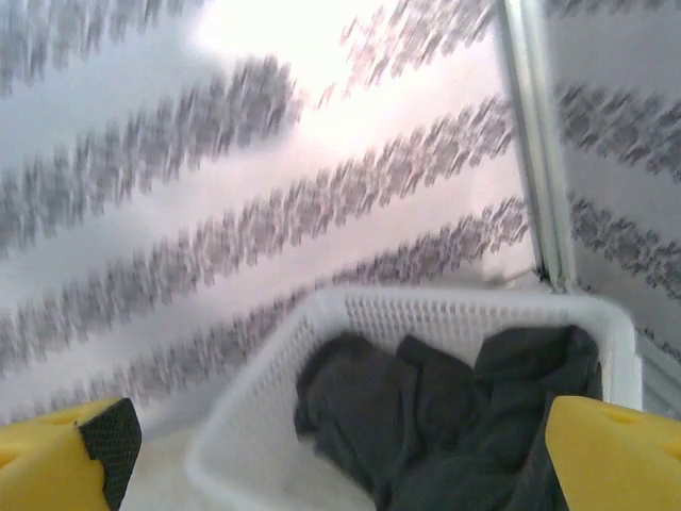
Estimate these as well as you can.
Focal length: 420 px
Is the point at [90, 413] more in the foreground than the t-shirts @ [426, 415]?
Yep.
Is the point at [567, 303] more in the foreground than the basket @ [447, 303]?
Yep.
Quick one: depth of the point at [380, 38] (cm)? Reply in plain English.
From the viewpoint of this photo, the point at [380, 38] is 42.8 cm away.
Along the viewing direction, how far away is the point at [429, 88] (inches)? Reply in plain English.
From the viewpoint of this photo, the point at [429, 88] is 18.1 in away.
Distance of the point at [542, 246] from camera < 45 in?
Yep.
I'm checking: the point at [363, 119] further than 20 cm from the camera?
Yep.
